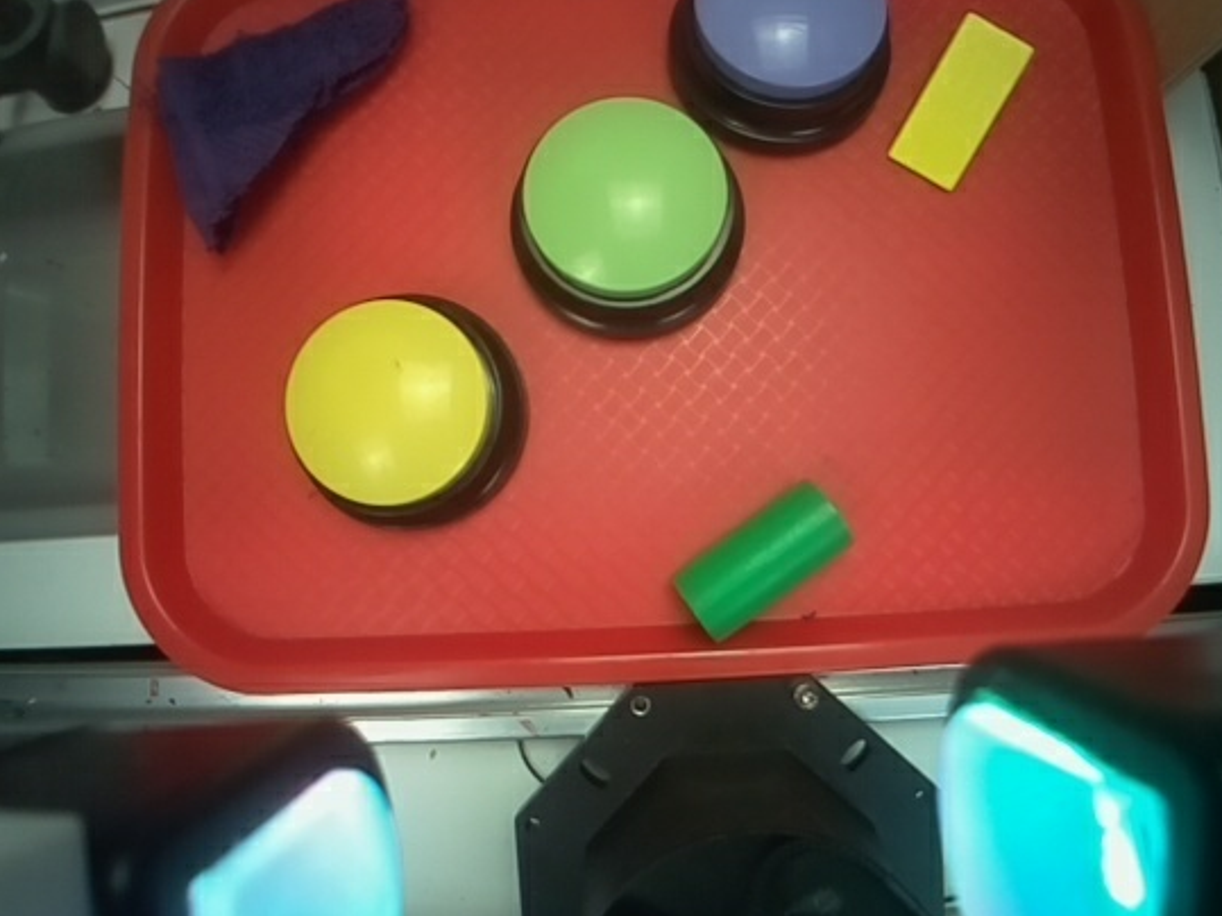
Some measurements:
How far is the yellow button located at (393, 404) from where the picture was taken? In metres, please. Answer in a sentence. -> From the lens, the yellow button located at (393, 404) is about 0.245 m away.
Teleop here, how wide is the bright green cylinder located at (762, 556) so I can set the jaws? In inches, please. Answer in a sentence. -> The bright green cylinder located at (762, 556) measures 1.1 in across.
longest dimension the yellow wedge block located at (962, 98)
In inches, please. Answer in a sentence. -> The actual length of the yellow wedge block located at (962, 98) is close to 2.4 in.
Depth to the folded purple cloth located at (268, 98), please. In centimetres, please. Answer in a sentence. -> In this image, the depth of the folded purple cloth located at (268, 98) is roughly 26.7 cm.
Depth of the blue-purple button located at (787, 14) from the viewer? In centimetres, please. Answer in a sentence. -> The range from the camera to the blue-purple button located at (787, 14) is 25.7 cm.
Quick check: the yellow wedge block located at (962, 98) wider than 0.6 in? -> yes
